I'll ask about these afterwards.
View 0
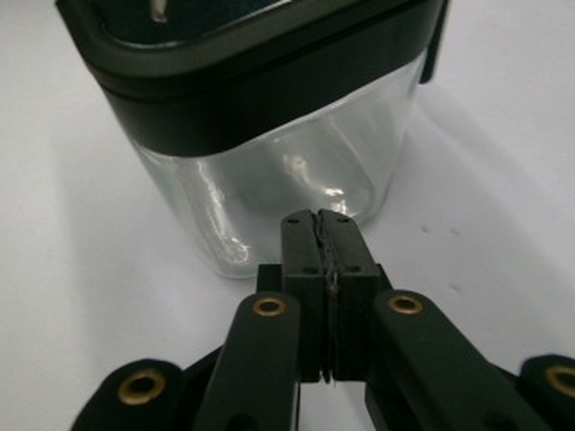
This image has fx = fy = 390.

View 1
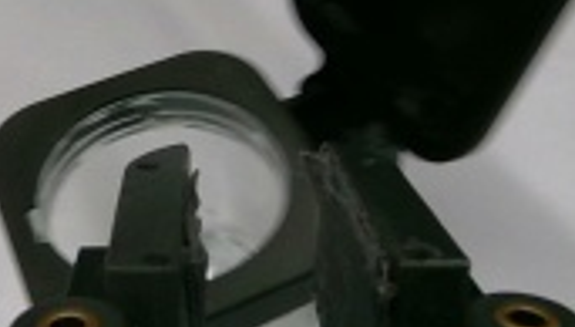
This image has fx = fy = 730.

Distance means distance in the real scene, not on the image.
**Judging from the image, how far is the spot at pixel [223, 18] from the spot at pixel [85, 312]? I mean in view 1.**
268 millimetres

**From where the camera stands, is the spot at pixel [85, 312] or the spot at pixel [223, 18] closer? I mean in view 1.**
The spot at pixel [85, 312]

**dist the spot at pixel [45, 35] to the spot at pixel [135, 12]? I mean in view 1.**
42 millimetres

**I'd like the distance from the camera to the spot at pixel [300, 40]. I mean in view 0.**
70 millimetres

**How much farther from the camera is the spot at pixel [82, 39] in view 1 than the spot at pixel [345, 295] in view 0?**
237 millimetres

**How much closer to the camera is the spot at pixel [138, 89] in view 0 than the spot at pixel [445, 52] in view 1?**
82 millimetres

